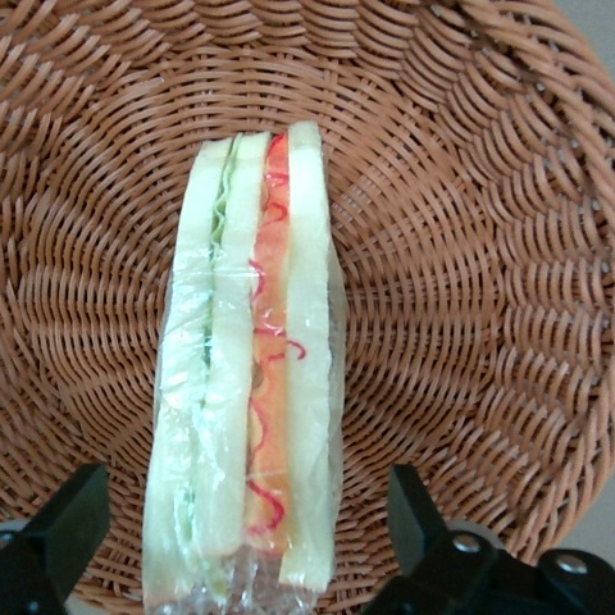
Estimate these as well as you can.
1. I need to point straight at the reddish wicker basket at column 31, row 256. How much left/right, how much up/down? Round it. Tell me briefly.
11 cm to the left and 7 cm up, then it's aligned.
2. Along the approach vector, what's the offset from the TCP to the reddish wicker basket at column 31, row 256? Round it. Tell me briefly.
Around 8 cm forward.
